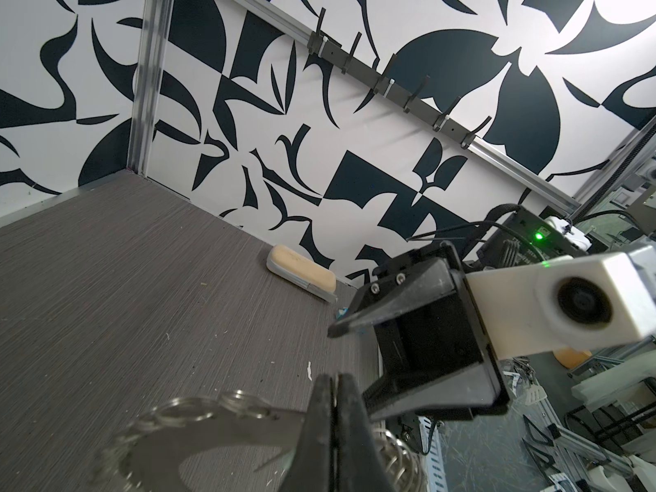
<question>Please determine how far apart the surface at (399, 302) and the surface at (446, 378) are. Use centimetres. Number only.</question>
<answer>4.2</answer>
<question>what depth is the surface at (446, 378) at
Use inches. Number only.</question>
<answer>5.5</answer>
